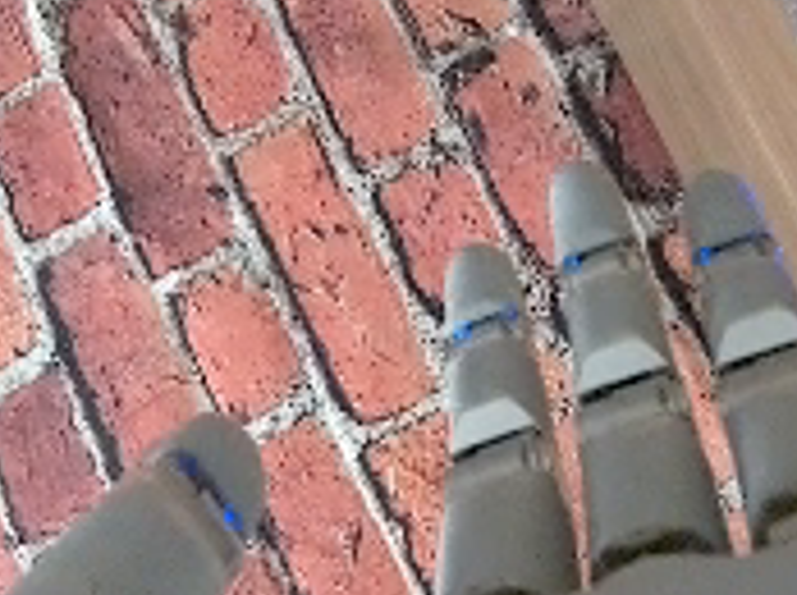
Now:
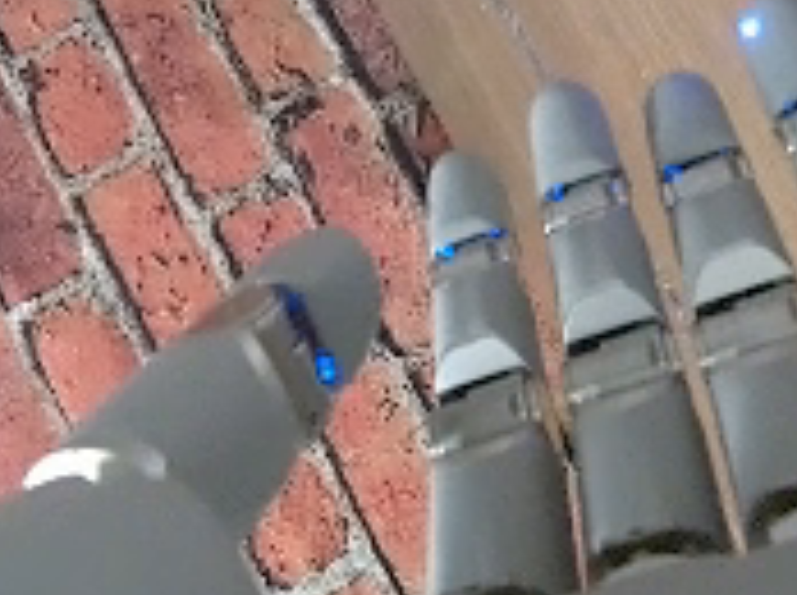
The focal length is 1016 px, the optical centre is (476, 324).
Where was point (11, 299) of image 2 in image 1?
[158, 269]
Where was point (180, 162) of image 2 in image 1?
[340, 122]
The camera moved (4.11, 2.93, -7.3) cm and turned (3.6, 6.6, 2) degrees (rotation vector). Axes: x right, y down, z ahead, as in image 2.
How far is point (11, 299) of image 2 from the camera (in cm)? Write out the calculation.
In image 1: (158, 269)
Lens distortion: small
With the camera's turn undone = (158, 269) rotated by (-3.6, -6.6, -2) degrees = (24, 346)
Parallax in y = 346 − 299 = 47 px
Pixels from centre = 346 − 324 = 22 px
Depth = (focal length × move down − pixels from centre × move ahead) / parallax = (1016 × 2.93 − 22 × (-7.3)) / 47 = (2976.88 − (-160.6)) / 47 = 3137.48 / 47 = 66.8 cm
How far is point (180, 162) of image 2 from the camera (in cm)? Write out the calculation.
In image 1: (340, 122)
Lens distortion: small, but non-square pixels can throw off triangulation
Depth ≈ 67.5 cm
